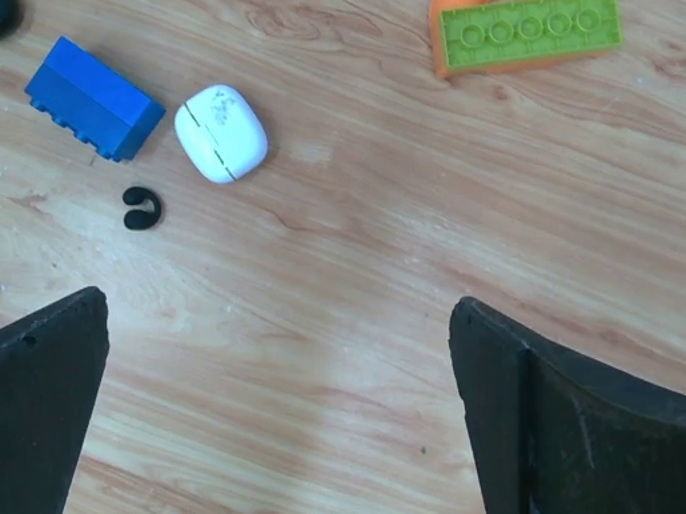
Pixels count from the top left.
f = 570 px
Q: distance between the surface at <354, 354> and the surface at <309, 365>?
28 mm.
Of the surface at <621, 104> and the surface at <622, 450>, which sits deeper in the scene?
The surface at <621, 104>.
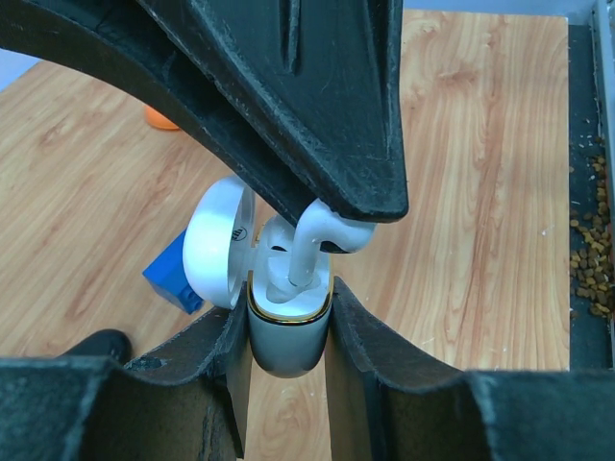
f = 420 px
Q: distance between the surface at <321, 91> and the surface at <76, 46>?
74 mm.
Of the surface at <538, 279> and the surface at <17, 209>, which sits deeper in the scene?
The surface at <17, 209>.
